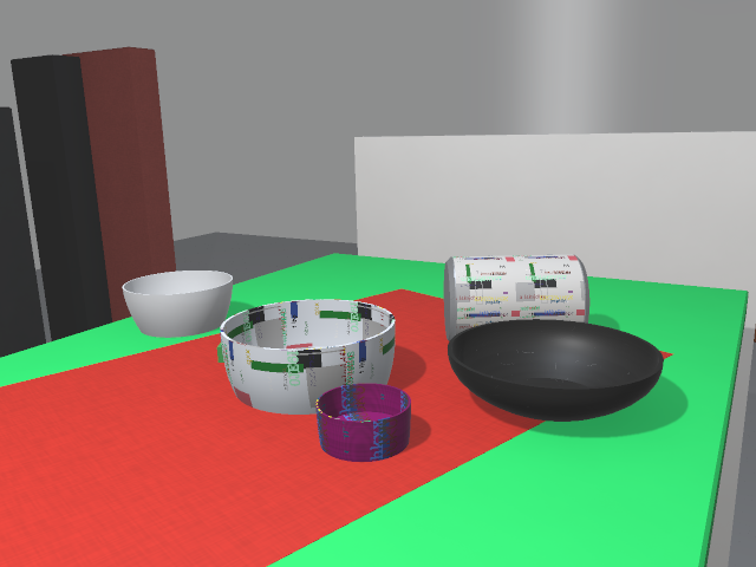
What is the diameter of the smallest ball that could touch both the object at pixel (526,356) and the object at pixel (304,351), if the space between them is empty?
1.6 inches

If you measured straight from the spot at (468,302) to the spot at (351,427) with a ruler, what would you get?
7.5 inches

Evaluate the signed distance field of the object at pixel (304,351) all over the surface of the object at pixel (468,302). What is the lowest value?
2.2 inches

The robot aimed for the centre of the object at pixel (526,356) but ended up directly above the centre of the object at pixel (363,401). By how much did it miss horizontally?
5.2 inches

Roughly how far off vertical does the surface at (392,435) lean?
3°

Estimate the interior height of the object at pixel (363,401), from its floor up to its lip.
0.7 inches

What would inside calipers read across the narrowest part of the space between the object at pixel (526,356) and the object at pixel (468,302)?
0.8 inches

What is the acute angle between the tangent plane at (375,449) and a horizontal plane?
86°

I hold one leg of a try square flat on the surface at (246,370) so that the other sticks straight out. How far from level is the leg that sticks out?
4°

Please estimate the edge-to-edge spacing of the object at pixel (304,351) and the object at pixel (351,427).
0.5 inches

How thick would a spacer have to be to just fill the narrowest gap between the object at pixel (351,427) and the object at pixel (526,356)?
1.5 inches

